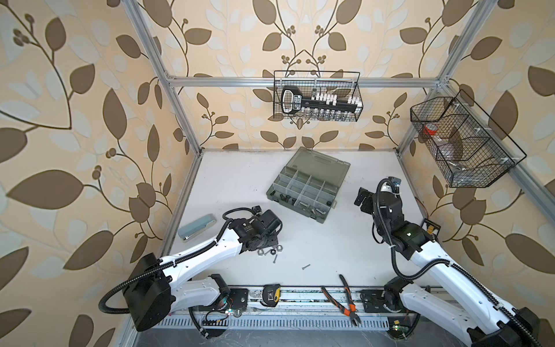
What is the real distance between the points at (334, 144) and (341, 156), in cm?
8.3
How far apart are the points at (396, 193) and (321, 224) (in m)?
0.39
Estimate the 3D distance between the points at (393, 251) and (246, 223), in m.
0.39
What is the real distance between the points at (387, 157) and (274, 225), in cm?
85.9
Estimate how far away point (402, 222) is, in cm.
58.1
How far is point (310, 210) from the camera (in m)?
0.97
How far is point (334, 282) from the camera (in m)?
0.80
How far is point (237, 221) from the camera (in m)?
0.60
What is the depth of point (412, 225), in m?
0.56
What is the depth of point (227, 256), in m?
0.52
